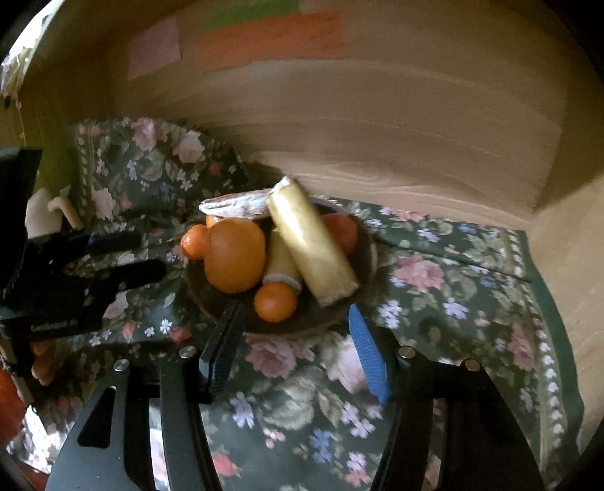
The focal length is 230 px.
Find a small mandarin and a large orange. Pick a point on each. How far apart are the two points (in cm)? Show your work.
Small mandarin: at (275, 301), depth ≈ 17.7 cm
Large orange: at (234, 255), depth ≈ 17.5 cm
Difference across the image ≈ 4.7 cm
Depth difference = 17.7 − 17.5 = 0.2 cm
Distance = √(difference across the image² + depth difference²) = √(4.7² + 0.2²) = 4.7 cm
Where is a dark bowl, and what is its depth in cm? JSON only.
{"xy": [362, 260], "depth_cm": 22.3}
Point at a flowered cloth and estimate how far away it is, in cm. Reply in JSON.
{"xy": [433, 286], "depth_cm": 20.9}
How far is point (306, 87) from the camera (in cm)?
23.5
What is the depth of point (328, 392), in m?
0.149
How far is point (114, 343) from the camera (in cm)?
17.0
